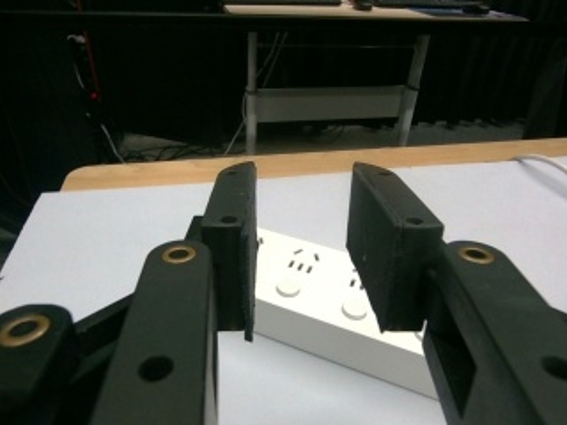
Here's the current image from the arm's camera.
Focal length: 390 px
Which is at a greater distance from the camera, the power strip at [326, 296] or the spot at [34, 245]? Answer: spot at [34, 245]
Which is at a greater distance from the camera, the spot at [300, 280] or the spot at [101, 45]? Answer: spot at [101, 45]
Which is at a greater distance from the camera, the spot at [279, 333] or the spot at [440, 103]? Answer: spot at [440, 103]
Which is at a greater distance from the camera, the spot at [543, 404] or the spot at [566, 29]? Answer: spot at [566, 29]
